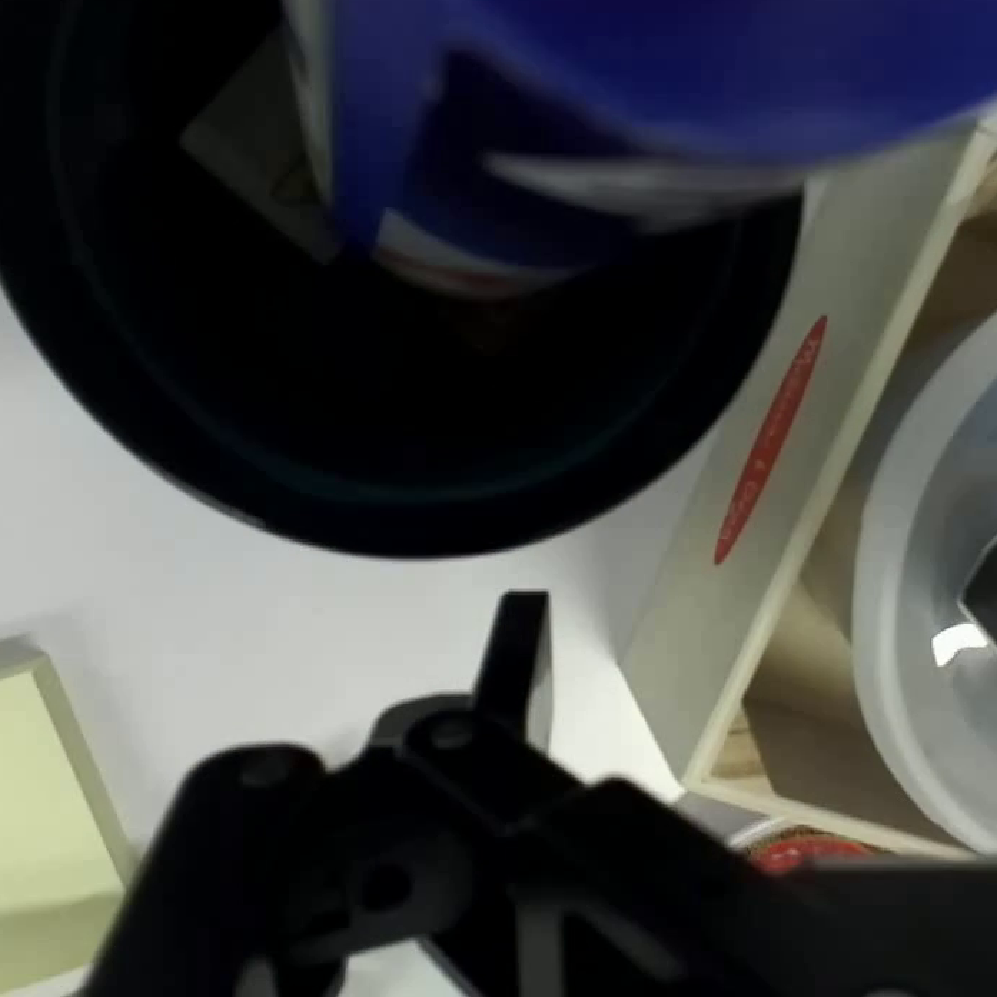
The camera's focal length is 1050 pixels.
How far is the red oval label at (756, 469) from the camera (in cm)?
21.4
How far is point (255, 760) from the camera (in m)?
0.106
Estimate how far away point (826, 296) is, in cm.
21.5
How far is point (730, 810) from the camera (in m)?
0.268
